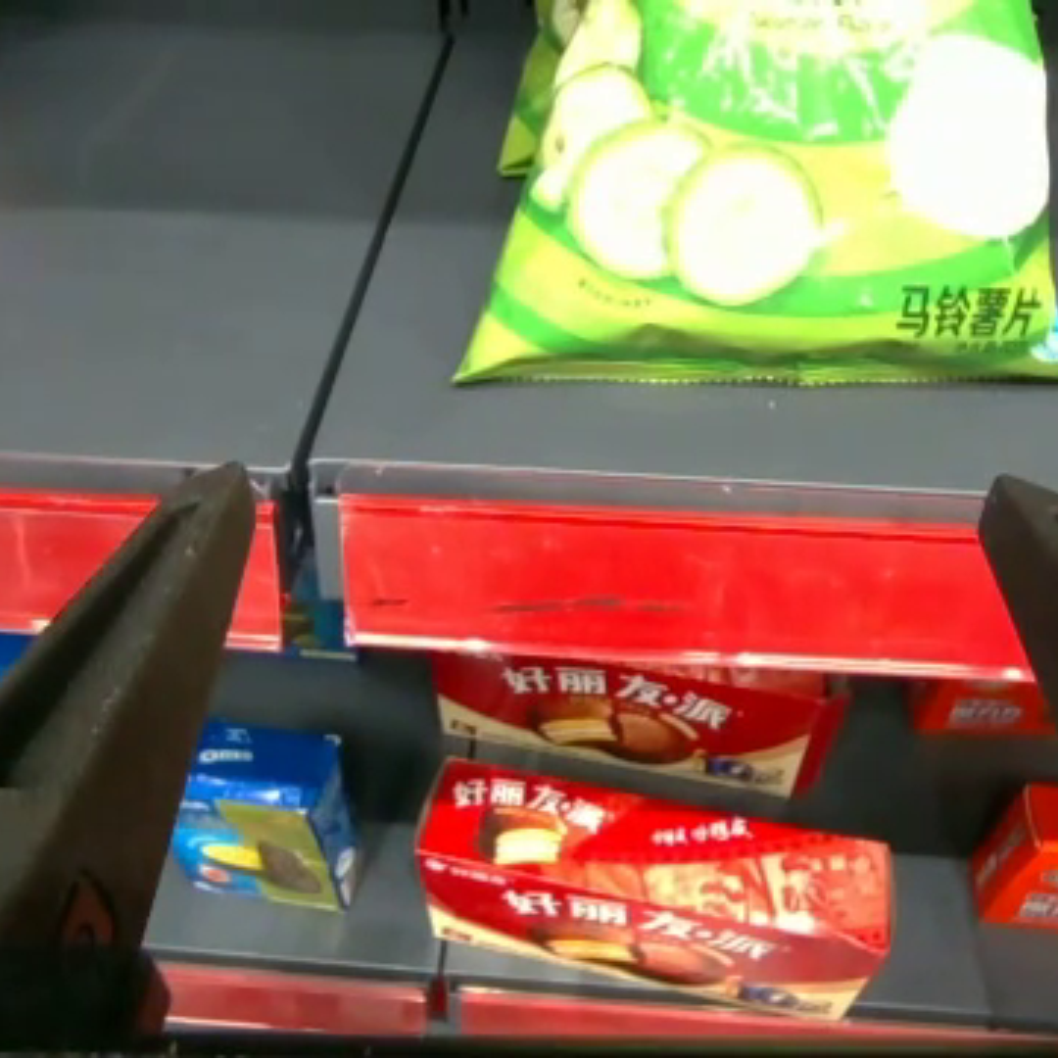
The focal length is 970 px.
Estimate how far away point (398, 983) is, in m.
0.57
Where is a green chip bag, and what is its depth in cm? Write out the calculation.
Pixel: (780, 230)
Edge pixels: (524, 192), (1047, 192)
Span in the image = 1047 - 524 = 523 px
Physical span: about 13.3 cm
Distance from the camera = focal length * physical span / span in the image = 970 * 13.3 / 523 = 24.7 cm
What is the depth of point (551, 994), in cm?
56.5
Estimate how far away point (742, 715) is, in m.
0.58
